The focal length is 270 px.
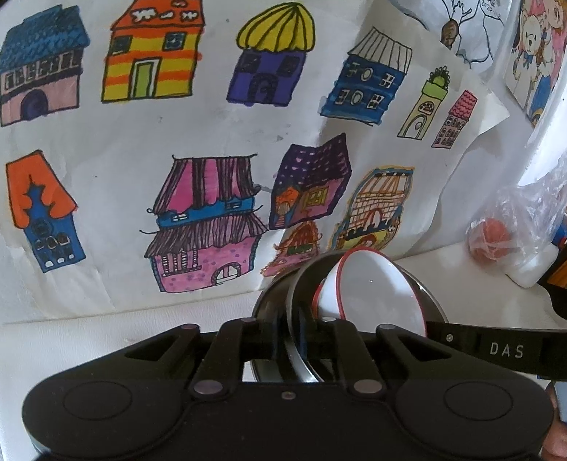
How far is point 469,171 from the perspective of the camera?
26.1 centimetres

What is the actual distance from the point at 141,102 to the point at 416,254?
0.336m

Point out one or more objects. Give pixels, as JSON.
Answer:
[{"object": "white bottle", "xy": [533, 269]}]

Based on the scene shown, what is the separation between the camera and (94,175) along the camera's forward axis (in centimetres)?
10.7

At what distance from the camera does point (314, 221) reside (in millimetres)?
198

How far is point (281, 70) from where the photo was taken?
11.2 cm

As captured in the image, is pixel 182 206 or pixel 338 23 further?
pixel 182 206

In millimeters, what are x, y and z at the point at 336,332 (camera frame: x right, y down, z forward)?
(19, 36, 92)

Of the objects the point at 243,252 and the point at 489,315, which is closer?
the point at 243,252

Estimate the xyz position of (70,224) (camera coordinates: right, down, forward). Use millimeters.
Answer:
(-116, -5, 115)

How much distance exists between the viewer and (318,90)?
126 mm

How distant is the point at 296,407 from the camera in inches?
2.01

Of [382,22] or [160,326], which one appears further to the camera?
[160,326]

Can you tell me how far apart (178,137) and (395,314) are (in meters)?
0.167

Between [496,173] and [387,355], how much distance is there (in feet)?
1.242

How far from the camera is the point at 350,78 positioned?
0.128 meters

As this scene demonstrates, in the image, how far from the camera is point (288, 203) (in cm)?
17.3

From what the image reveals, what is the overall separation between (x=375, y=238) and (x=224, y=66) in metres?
0.198
